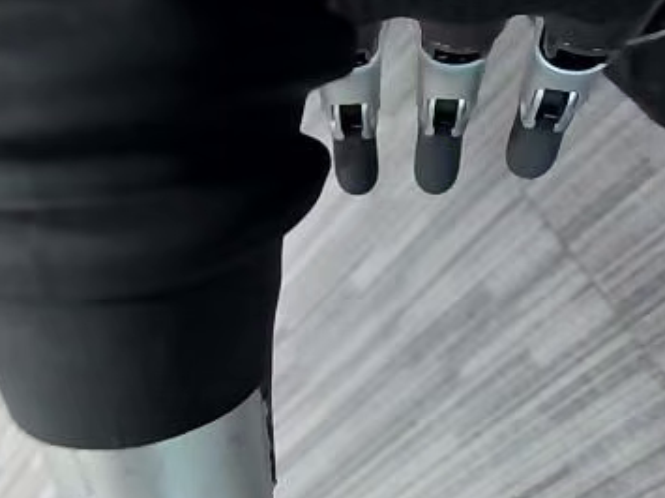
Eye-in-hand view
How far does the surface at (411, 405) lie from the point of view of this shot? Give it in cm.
The camera is 80.6 cm from the surface at (411, 405).
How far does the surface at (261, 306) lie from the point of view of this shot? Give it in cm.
The camera is 6.3 cm from the surface at (261, 306).
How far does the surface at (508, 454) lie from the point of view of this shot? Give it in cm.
The camera is 68.2 cm from the surface at (508, 454).
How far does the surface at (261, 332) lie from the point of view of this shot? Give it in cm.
The camera is 6.4 cm from the surface at (261, 332).
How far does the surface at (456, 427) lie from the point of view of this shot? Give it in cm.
The camera is 74.3 cm from the surface at (456, 427).
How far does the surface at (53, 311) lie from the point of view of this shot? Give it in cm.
The camera is 5.3 cm from the surface at (53, 311).
